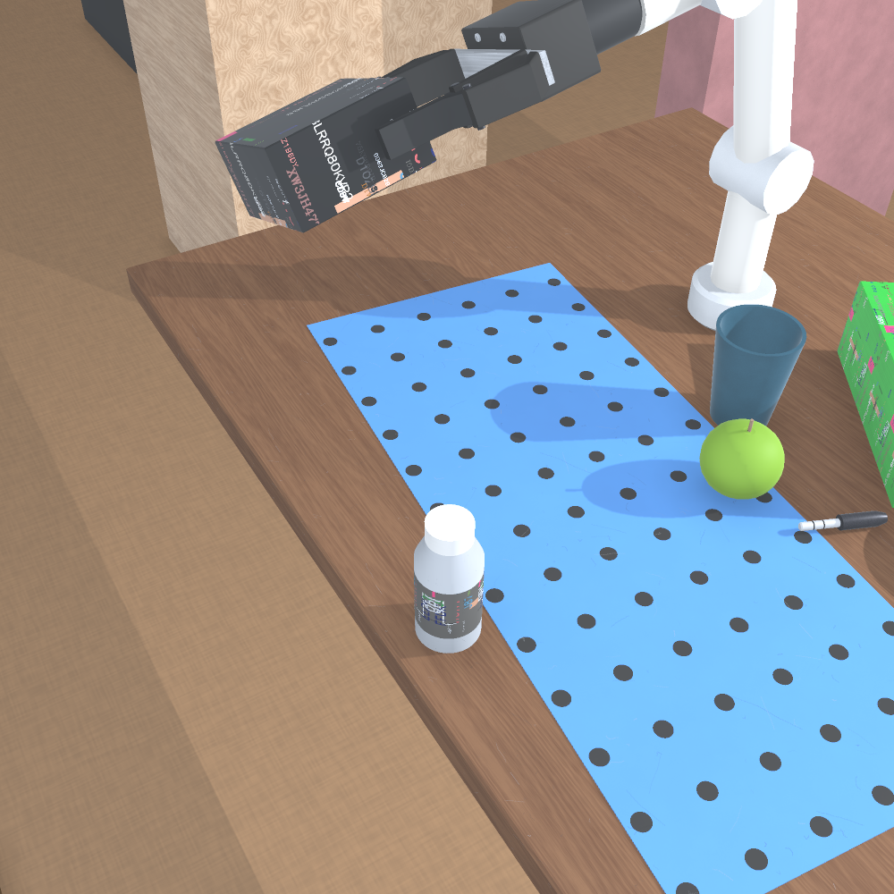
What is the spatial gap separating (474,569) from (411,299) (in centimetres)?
39.7

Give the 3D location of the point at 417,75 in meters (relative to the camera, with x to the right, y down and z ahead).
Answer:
(-0.019, -0.235, 0.664)

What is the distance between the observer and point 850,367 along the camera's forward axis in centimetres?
87.2

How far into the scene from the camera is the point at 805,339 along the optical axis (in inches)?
30.72

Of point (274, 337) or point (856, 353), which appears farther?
point (274, 337)

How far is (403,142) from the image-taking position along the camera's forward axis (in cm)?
56.8

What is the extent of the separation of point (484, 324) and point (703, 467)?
0.260 meters

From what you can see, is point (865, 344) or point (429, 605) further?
point (865, 344)

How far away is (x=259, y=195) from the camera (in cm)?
60.0

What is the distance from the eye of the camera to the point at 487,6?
2.040 metres

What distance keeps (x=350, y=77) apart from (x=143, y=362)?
72.5cm

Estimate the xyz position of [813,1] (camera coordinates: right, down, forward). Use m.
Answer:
(0.564, -0.685, 1.613)

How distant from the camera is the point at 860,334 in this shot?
2.798 ft

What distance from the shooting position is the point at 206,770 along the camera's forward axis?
4.922 feet

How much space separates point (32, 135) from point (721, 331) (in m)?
2.695

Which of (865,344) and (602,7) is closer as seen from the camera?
(602,7)

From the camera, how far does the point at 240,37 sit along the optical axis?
1816 millimetres
